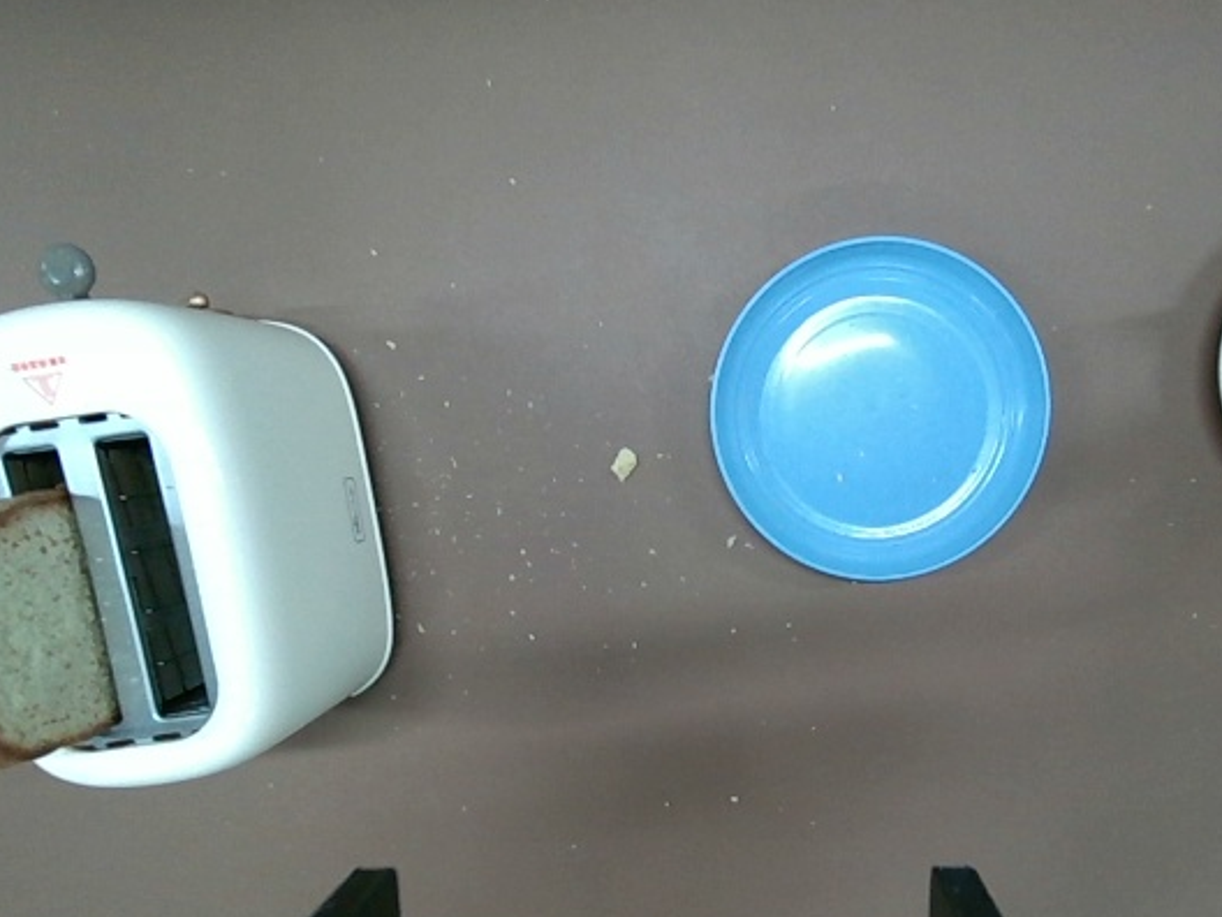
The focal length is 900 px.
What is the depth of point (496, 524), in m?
0.557
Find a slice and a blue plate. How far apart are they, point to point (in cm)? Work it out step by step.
Slice: pixel (47, 688), depth ≈ 37.7 cm
Blue plate: pixel (880, 385), depth ≈ 53.7 cm
Gap in the image plane ≈ 41.1 cm
Depth gap = 53.7 - 37.7 = 16.0 cm
Distance = sqrt(gap in the image plane^2 + depth gap^2) = sqrt(41.1^2 + 16.0^2) = 44.1 cm
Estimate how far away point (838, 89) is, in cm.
52.3
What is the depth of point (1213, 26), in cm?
51.9
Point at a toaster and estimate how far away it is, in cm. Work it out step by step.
Location: (200, 434)
Opposite edges: (137, 302), (229, 765)
Span in the image = sqrt((229 - 137)^2 + (765 - 302)^2) = 472 px
Actual span ≈ 21.2 cm
Depth = focal length * actual span / span in the image = 900 * 21.2 / 472 = 40.4 cm
